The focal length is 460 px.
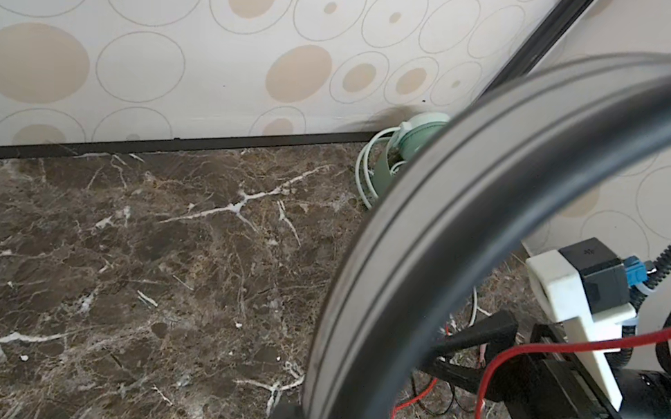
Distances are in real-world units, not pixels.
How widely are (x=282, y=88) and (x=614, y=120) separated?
649mm

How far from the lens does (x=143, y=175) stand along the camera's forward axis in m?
0.58

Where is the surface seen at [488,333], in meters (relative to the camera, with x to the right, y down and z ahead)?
(0.113, 0.085, 0.361)

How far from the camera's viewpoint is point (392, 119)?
0.86m

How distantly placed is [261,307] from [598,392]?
35.8 cm

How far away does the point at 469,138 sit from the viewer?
0.243 feet

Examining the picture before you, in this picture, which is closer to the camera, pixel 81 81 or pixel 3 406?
pixel 3 406

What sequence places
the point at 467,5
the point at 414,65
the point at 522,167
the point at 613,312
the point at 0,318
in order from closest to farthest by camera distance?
the point at 522,167 → the point at 613,312 → the point at 0,318 → the point at 467,5 → the point at 414,65

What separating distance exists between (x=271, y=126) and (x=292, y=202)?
14.1 cm

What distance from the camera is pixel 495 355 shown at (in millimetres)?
365

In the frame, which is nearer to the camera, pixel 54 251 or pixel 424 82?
pixel 54 251

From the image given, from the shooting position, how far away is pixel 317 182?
2.309 ft

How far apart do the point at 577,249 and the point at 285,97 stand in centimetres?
49.5

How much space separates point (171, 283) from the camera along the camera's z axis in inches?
20.68

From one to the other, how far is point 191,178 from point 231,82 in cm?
13.5

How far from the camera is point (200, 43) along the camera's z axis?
55.2 centimetres

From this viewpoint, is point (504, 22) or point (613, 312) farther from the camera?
point (504, 22)

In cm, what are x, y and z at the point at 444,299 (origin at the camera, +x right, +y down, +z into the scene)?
(1.4, 1.1, 6.3)

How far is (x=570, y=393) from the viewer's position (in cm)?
30.1

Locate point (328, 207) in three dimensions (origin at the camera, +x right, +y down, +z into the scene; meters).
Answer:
(-0.011, -0.006, 0.687)

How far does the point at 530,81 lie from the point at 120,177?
1.878 ft

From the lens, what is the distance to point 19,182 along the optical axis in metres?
0.51

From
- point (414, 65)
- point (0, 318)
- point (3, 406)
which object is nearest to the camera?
point (3, 406)
